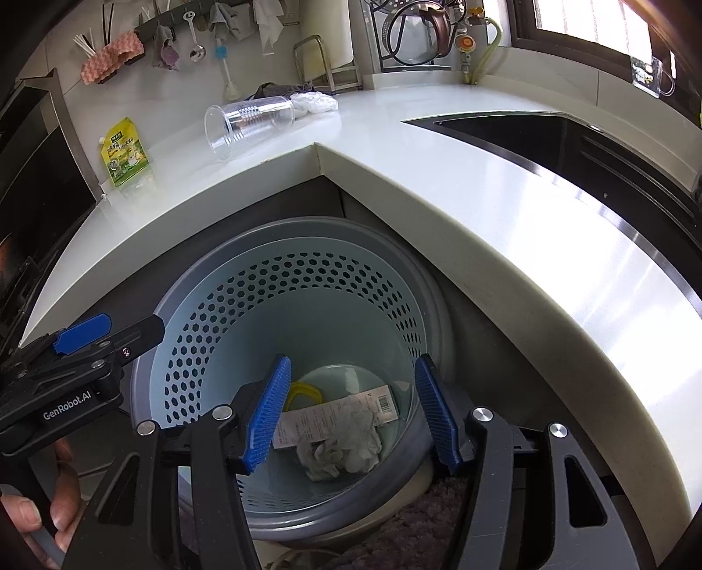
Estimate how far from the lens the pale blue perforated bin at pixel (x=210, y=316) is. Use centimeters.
27.5 cm
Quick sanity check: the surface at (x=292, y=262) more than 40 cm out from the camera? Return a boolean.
false
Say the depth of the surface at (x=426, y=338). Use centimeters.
16.7 cm
